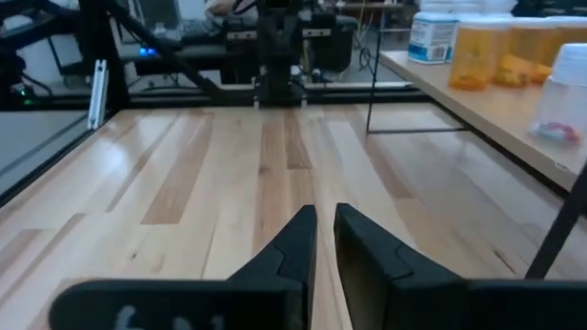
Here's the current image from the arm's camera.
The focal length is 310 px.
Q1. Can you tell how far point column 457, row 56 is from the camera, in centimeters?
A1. 31.8 cm

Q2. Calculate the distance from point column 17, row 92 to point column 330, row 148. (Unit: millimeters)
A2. 704 mm

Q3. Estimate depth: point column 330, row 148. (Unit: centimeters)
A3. 53.1 cm

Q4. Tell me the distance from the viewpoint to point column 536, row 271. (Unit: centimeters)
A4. 20.5 cm

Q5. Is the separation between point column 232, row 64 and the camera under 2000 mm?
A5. Yes

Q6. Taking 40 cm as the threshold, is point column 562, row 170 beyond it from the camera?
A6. No

